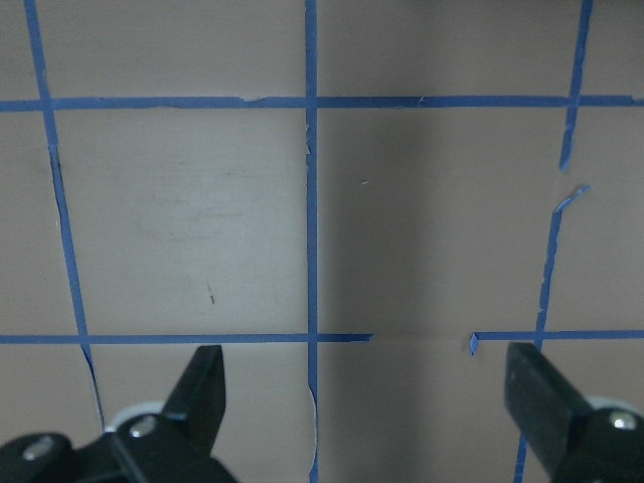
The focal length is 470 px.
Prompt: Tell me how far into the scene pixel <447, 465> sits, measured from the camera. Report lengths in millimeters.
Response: 542 mm

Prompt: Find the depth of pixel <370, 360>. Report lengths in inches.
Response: 19.7 in

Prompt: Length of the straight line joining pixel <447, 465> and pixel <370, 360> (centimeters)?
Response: 16.5 cm

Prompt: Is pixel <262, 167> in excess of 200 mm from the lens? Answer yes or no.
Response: Yes

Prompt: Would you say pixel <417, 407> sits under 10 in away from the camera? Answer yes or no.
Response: No

